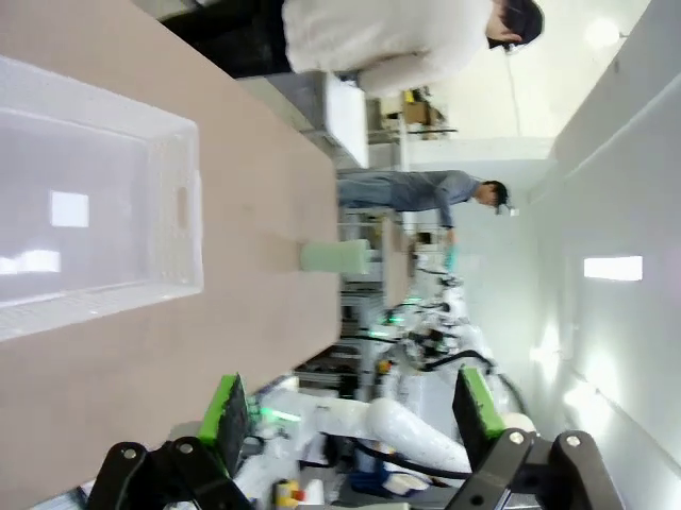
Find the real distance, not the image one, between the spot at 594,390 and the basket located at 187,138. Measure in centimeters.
Estimated: 348.7 centimeters.
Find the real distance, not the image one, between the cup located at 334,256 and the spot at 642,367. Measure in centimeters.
Estimated: 244.8 centimeters.
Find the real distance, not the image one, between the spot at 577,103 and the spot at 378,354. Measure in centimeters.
Estimated: 342.1 centimeters.
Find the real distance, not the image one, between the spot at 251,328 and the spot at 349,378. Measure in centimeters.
Estimated: 221.8 centimeters.
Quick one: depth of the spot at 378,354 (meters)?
Around 2.733 meters.
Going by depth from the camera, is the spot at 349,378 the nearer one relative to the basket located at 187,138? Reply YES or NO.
NO.
